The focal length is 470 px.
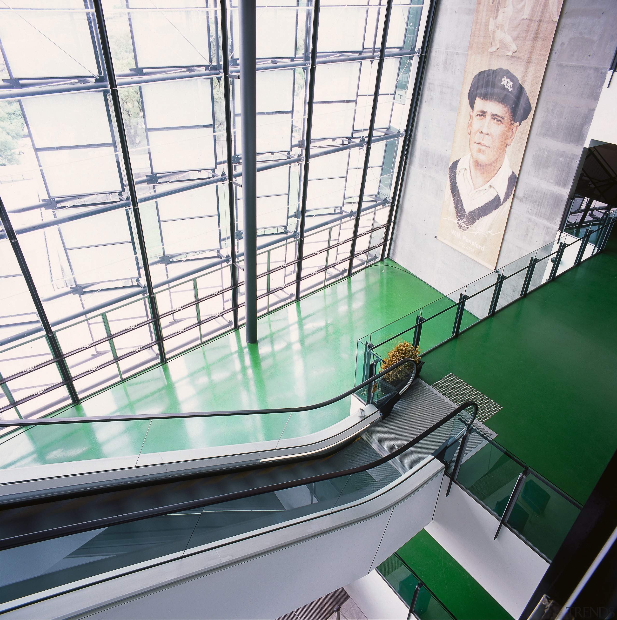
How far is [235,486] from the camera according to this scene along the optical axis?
546cm

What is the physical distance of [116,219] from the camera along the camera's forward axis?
30.2 feet

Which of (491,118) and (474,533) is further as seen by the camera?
(491,118)

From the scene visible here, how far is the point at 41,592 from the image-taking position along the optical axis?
131 inches

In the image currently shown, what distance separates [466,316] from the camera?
8.20m

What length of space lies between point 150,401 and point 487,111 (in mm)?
10227

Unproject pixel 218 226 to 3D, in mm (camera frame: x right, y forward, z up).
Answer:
(-2061, 10727, 1901)

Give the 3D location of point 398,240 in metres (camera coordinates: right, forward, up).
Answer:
(2.82, 14.66, 2.16)

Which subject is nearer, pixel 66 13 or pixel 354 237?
pixel 66 13

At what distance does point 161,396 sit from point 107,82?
625 cm

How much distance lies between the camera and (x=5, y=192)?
7.76 meters

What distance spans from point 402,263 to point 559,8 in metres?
7.41

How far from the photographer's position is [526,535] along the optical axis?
5227mm

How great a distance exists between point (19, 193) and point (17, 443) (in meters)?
4.93

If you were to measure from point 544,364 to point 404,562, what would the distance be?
4.04m

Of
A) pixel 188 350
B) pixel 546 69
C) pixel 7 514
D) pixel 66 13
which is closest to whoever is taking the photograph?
pixel 7 514

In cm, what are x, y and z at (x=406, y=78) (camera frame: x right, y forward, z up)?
(258, 1235, 610)

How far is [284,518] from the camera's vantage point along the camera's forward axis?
15.0 feet

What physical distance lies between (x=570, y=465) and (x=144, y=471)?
527 centimetres

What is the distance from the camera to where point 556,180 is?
10.2 meters

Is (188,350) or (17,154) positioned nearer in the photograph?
(17,154)

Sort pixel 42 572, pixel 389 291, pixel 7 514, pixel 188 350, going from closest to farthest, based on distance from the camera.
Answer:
pixel 42 572
pixel 7 514
pixel 188 350
pixel 389 291

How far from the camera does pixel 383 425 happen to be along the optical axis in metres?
6.95
